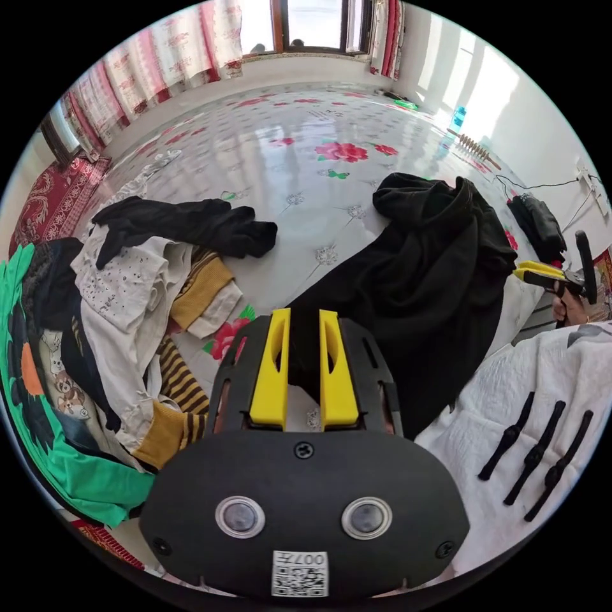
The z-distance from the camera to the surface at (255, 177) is 329 millimeters.
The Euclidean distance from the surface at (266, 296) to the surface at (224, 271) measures 76 millimeters.
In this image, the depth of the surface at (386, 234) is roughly 267 millimeters.
